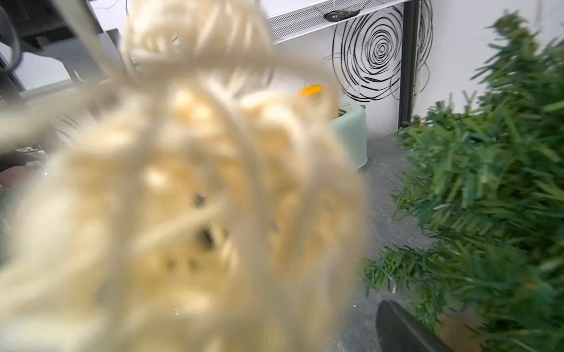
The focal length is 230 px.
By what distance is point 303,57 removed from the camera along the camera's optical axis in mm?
671

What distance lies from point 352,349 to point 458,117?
312mm

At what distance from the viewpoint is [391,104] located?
0.85m

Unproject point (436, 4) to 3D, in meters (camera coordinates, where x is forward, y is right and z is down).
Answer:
(0.692, 0.434, -0.453)

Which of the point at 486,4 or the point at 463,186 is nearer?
the point at 463,186

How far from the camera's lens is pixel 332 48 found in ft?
2.28

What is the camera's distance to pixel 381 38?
0.74 m

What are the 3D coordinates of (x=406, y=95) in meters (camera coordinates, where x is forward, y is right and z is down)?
(0.830, 0.428, -0.258)

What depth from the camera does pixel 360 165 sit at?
0.65 meters

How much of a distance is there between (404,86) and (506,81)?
78.3 cm

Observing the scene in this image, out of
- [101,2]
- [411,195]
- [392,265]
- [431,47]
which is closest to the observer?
[411,195]

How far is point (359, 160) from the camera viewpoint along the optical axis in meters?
0.65

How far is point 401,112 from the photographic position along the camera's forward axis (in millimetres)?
868

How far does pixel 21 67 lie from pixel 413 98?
42.54 inches

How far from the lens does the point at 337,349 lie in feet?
1.07

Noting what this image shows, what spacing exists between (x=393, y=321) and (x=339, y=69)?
0.75m

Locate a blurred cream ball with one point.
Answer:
(174,206)
